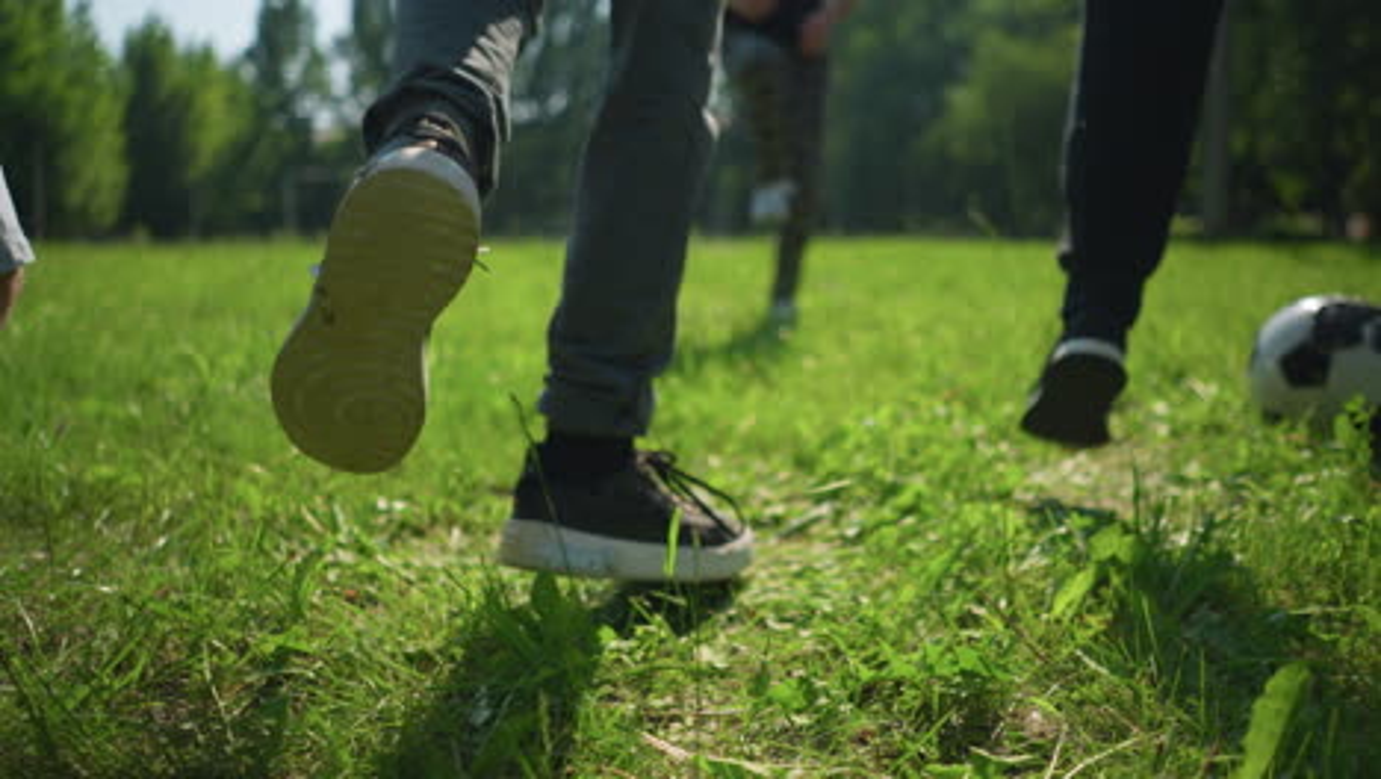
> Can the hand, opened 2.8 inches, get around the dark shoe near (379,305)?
No
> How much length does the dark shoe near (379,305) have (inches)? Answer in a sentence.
My estimate is 10.6 inches.
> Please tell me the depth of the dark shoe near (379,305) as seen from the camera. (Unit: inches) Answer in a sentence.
That's 37.9 inches.
